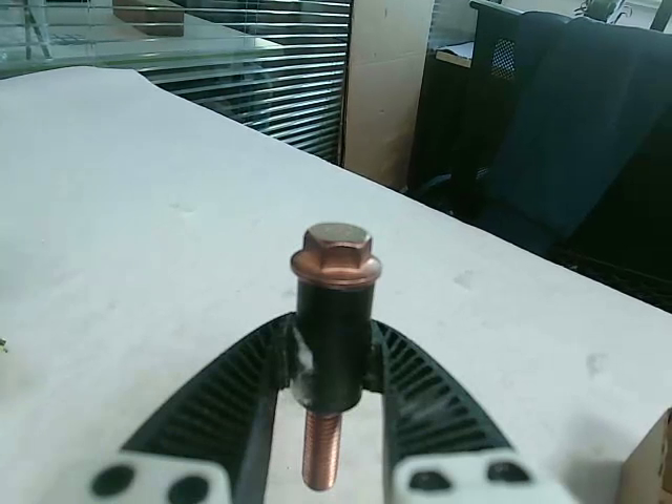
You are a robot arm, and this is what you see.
<question>What's the depth of the spot at column 520, row 353 in this frame?
A. 26 inches
B. 52 inches
C. 13 inches</question>
<answer>C</answer>
<question>What's the depth of the spot at column 364, row 133 in this frame?
A. 55 inches
B. 84 inches
C. 130 inches
D. 201 inches</question>
<answer>A</answer>
<question>What's the depth of the spot at column 114, row 21 in this frame?
A. 32 inches
B. 167 inches
C. 55 inches
D. 96 inches</question>
<answer>A</answer>
<question>What's the depth of the spot at column 449, row 66 in this frame?
A. 37 inches
B. 142 inches
C. 72 inches</question>
<answer>C</answer>
